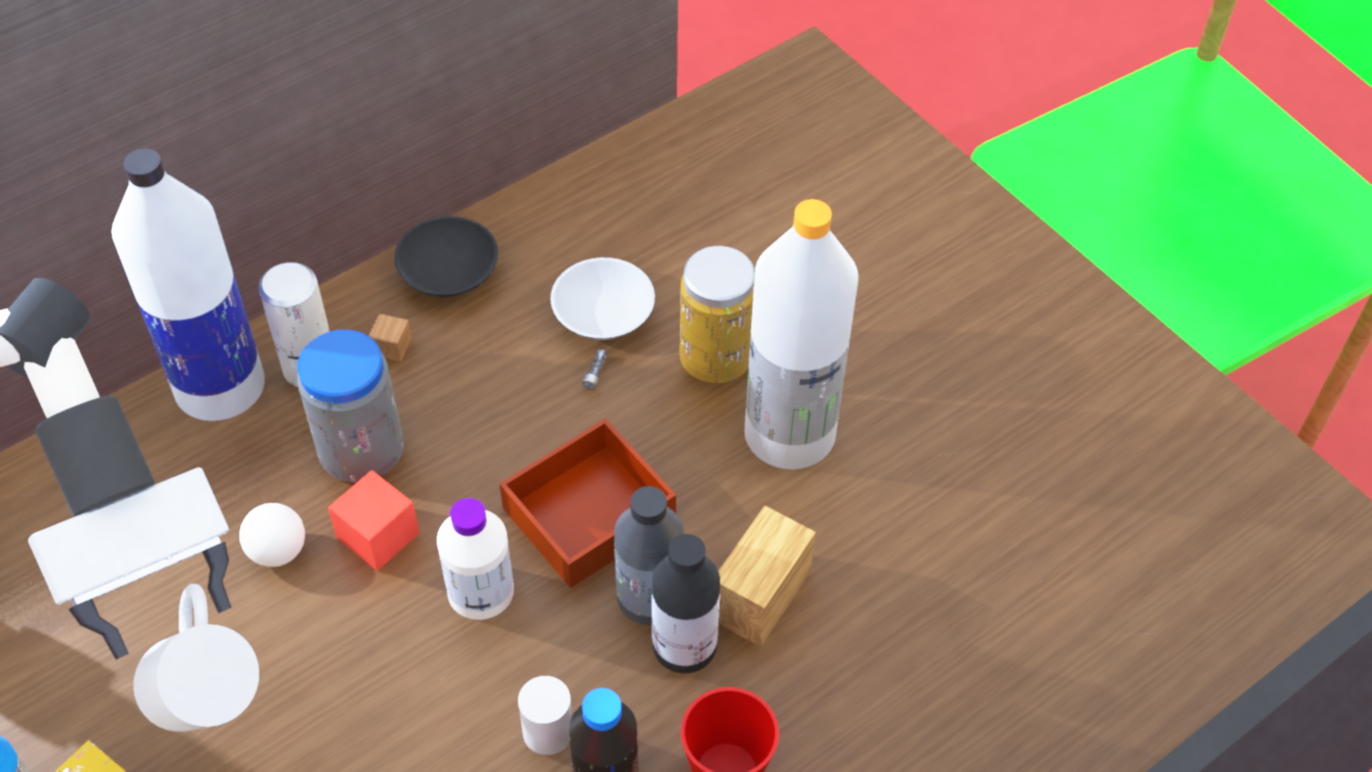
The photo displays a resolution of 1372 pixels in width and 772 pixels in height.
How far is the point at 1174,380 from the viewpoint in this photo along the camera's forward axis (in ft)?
5.55

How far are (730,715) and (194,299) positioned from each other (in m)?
0.59

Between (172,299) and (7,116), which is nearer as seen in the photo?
(172,299)

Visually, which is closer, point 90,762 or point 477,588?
point 90,762

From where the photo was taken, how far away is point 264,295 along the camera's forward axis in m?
1.57

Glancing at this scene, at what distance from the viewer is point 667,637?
57.03 inches

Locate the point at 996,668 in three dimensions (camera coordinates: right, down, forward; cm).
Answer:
(27.2, 24.8, 150.0)

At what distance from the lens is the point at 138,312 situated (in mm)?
2016

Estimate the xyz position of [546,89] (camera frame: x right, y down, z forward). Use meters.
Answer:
(-0.181, -0.383, 2.210)

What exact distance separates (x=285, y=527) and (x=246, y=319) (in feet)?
0.70

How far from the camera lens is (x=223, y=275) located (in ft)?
5.01

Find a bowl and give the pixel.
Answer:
(446,256)

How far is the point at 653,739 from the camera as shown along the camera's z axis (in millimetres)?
1456

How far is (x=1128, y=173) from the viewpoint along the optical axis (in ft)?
7.16

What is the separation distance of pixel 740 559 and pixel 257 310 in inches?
36.13

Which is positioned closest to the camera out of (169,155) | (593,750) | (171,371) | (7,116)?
(593,750)

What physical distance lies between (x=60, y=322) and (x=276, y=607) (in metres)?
0.35

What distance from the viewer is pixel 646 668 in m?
1.50
